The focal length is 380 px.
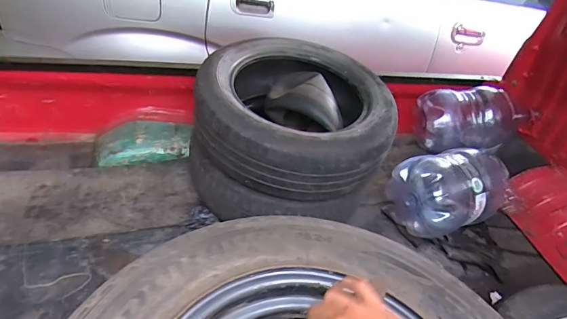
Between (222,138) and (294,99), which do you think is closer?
(222,138)

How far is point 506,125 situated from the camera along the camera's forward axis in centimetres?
143.3

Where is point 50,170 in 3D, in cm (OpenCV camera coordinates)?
(-73.4, 3.3, 121.2)

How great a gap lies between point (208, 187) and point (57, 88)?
2.249ft

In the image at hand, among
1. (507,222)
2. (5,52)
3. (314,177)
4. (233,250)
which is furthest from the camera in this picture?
(5,52)

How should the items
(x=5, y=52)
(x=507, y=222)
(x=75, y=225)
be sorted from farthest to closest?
(x=5, y=52) > (x=507, y=222) > (x=75, y=225)

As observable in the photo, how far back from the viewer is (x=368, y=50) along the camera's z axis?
1938 mm

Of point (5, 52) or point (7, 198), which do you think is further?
point (5, 52)

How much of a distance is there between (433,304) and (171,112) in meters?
1.143

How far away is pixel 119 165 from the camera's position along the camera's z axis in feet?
4.102

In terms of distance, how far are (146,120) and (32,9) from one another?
1.925ft

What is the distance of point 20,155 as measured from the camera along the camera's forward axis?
1.224 metres

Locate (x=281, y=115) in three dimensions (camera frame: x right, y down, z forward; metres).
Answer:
(-0.007, -0.136, 1.197)

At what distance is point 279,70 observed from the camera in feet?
4.870

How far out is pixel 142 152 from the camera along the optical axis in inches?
49.76

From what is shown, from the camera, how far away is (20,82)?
1261 mm

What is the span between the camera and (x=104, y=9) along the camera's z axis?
55.73 inches

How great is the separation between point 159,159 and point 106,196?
0.672 ft

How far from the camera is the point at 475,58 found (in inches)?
65.42

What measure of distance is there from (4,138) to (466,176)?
1528 millimetres

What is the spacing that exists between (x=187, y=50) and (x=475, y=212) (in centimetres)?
120.5

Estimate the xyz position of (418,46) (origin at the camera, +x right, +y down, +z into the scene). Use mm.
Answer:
(614, -515, 1755)

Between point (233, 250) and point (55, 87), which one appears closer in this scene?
point (233, 250)
